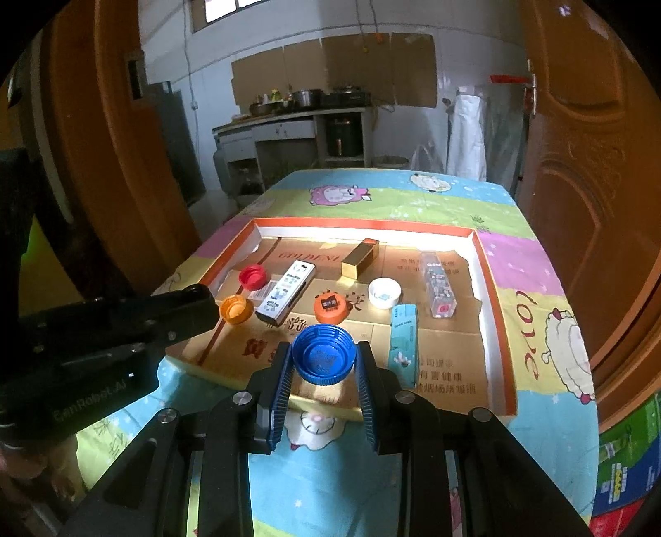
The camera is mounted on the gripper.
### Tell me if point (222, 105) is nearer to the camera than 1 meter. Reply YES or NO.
NO

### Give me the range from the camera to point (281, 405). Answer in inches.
3.3 inches

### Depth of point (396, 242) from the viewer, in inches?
12.2 inches

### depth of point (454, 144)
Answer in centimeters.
117.4 centimeters

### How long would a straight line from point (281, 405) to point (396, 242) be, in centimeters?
26.8 centimeters

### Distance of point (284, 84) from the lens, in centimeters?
170.0 centimeters

